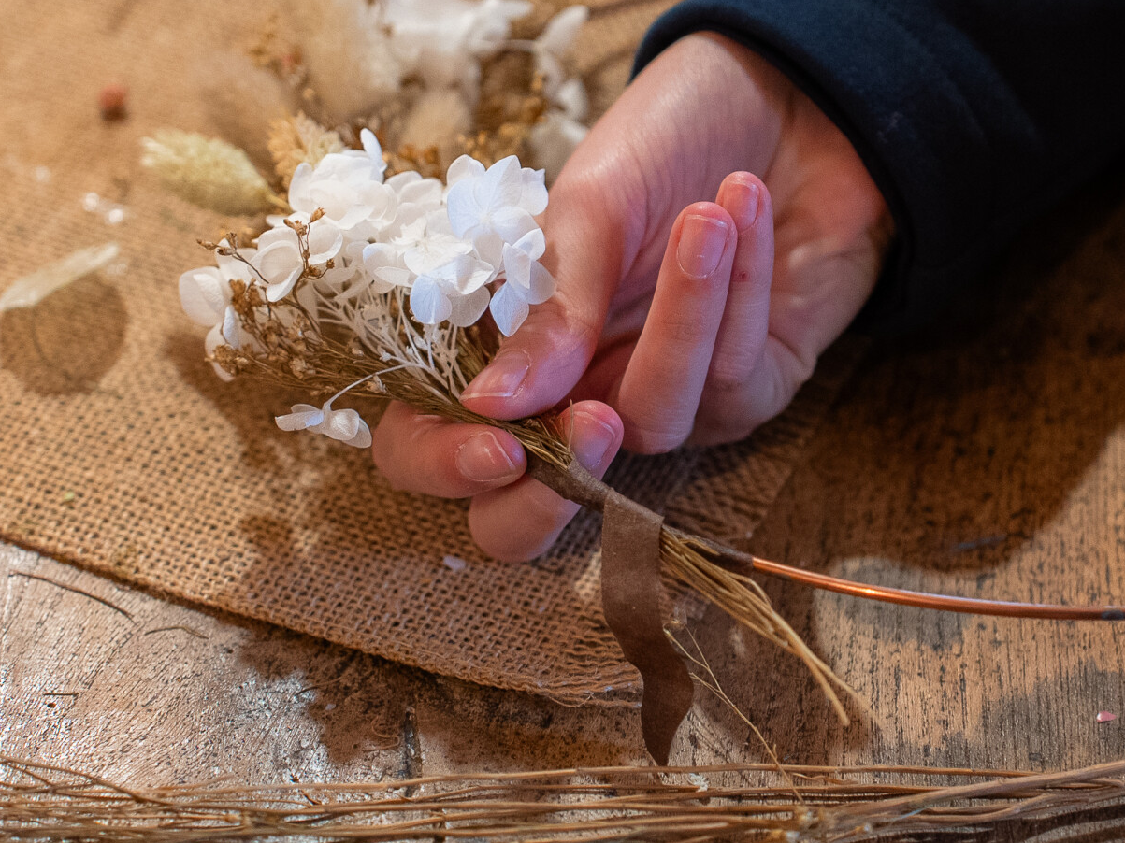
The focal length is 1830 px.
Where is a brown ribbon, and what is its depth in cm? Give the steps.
Position in the image: (632, 598)
Edge pixels: (576, 465), (670, 760)
Size in pixels = √((670 − 576)² + (760 − 465)²) = 310 px
Actual size ≈ 6.7 cm
Depth = focal length × actual size ÷ size in pixels = 1830 × 6.7 ÷ 310 = 39.6 cm
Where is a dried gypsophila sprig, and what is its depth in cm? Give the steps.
Position in the image: (415, 322)
Edge pixels: (275, 215), (845, 692)
Size in pixels = √((845 − 275)² + (692 − 215)²) = 743 px
Actual size ≈ 16.4 cm
Depth = focal length × actual size ÷ size in pixels = 1830 × 16.4 ÷ 743 = 40.4 cm
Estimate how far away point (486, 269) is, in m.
0.396
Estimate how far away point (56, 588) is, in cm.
43.2
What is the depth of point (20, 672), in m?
0.417
